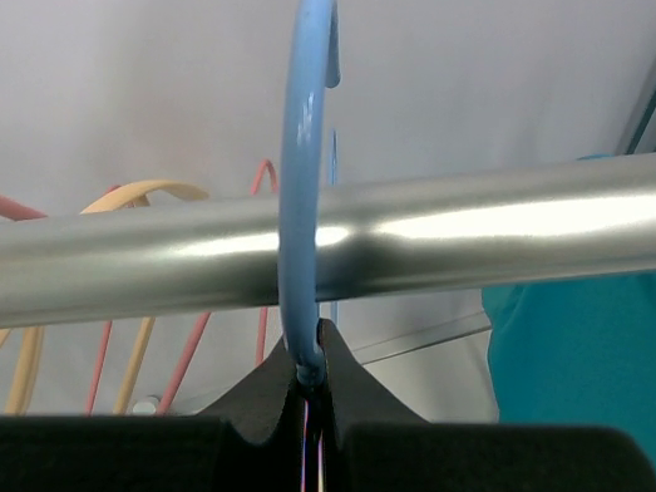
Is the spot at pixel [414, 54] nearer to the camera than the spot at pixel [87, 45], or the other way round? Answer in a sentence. I'd say the spot at pixel [87, 45].
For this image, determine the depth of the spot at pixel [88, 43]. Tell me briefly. Around 0.289 meters.
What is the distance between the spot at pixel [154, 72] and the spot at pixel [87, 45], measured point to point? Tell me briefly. About 0.040 meters.
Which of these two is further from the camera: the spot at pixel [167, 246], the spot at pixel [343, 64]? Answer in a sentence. It would be the spot at pixel [343, 64].
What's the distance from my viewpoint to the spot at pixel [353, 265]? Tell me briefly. Estimated at 0.096 meters.
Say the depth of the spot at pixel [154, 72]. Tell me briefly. 0.311 meters from the camera.
